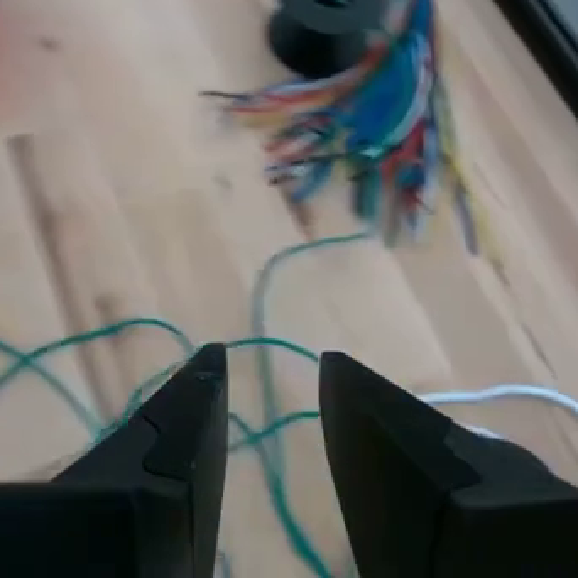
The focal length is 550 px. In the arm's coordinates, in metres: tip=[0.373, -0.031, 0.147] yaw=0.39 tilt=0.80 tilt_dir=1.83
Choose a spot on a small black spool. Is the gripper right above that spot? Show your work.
Small black spool: at (318, 26)
Going straight down, the gripper lands at: (205, 456)
Offset right in the picture ≈ 0.057 m
Offset up in the picture ≈ 0.230 m
Picture right, in the arm's axes = (cos(yaw), sin(yaw)) = (cos(0.39), sin(0.39)) = (0.925, 0.380)
Picture up, in the arm's axes = (-sin(yaw), cos(yaw)) = (-0.380, 0.925)
Move = offset right × picture right + offset up × picture up = 0.057 × (0.925, 0.380) + 0.230 × (-0.380, 0.925) = (-0.035, 0.234) m
Goal = tip + move = (0.373, -0.031) + (-0.035, 0.234) = (0.338, 0.203) m
Length of the move = √((-0.035)² + 0.234²) = 0.237 m
Lined up (within 0.02 m)? 0.237 ≥ 0.02, so no
